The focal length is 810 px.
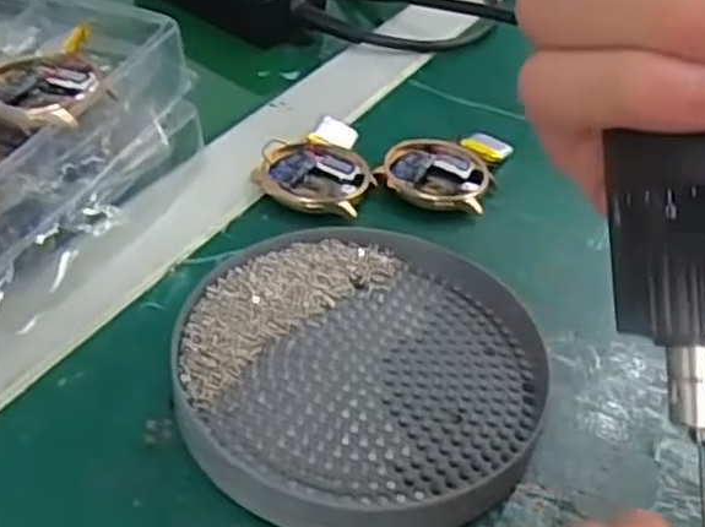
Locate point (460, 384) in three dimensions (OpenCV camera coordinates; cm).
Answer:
(3.4, 3.8, 25.5)

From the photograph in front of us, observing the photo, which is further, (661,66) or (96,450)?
(96,450)

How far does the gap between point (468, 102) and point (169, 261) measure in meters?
0.19

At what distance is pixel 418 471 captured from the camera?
0.23 m

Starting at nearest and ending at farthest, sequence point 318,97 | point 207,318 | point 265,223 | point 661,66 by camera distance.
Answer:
point 661,66 < point 207,318 < point 265,223 < point 318,97

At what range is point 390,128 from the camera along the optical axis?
1.276 feet

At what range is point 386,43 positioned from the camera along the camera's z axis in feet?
1.44

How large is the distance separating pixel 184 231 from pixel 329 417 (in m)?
0.11

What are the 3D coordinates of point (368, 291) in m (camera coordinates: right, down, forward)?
(0.006, 0.010, 0.281)

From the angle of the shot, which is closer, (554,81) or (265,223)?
(554,81)

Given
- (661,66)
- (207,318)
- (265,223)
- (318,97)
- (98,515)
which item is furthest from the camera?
(318,97)

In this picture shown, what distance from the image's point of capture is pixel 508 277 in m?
0.31

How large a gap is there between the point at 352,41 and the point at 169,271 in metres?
0.21

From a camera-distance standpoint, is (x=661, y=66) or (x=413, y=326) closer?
(x=661, y=66)

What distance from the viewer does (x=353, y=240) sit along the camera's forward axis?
29.5 centimetres

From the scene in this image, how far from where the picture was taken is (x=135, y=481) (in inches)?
8.92

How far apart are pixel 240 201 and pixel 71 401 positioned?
4.51 inches

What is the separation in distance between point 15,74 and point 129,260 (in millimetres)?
79

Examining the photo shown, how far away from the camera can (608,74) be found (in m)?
0.16

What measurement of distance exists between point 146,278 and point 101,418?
2.49 inches

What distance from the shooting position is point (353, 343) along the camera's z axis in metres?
0.26

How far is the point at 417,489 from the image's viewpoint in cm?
22.3

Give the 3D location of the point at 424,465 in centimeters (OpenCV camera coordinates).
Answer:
(2.1, 5.7, 23.0)
